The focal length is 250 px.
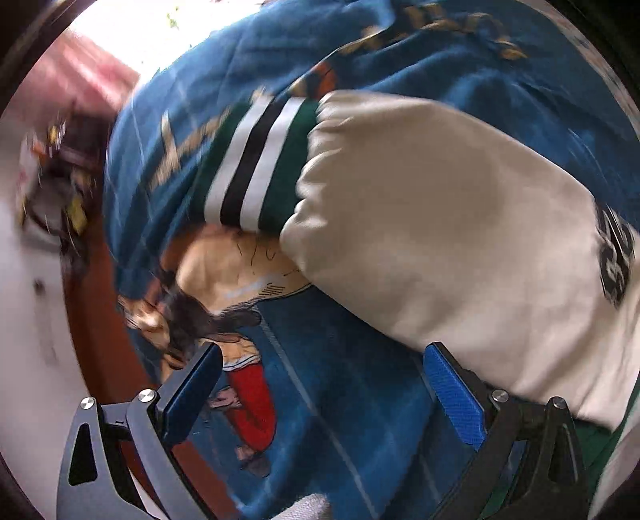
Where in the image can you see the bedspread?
[360, 419]

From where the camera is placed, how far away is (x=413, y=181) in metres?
0.14
